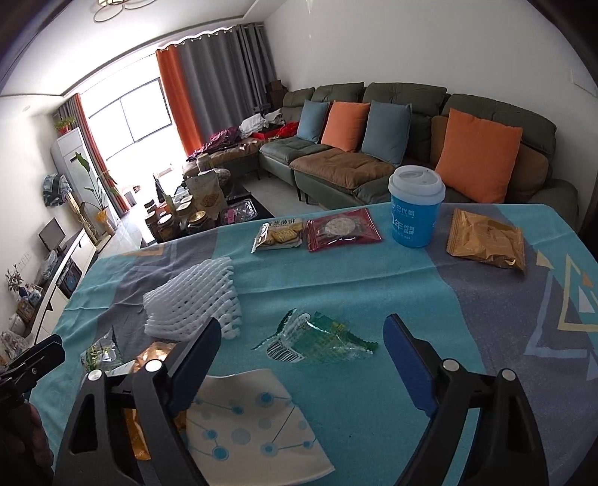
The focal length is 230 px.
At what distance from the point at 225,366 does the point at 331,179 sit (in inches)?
47.21

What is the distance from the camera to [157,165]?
376.2cm

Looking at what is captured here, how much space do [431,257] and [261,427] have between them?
217mm

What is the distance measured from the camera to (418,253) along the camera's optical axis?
0.221 metres

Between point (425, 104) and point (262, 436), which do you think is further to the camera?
point (425, 104)

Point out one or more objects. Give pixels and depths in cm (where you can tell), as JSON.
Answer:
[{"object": "red snack pack", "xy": [342, 230], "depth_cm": 26.3}, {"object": "gold snack bag", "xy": [486, 239], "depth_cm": 19.7}, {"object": "green sofa", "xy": [373, 189], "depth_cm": 100.3}, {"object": "clear green wrapper", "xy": [317, 340]}, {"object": "flattened paper cup", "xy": [246, 422], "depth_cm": 10.4}, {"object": "blue lidded cup", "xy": [415, 205], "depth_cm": 19.4}]

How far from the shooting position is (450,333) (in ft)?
0.488

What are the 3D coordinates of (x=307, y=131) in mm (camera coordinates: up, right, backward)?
(1189, 63, -1898)

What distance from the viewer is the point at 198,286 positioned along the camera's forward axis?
0.212 m

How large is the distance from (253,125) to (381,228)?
9.317 feet

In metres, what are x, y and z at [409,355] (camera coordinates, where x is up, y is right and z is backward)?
(-0.039, 0.044, -0.081)

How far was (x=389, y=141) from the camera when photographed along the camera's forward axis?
1155mm

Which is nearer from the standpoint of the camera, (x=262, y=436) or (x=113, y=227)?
(x=262, y=436)

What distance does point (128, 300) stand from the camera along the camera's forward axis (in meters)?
0.242

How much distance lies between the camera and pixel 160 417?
0.043 m

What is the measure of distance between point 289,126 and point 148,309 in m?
2.490

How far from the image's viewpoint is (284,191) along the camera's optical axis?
80.82 inches

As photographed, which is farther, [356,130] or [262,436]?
[356,130]
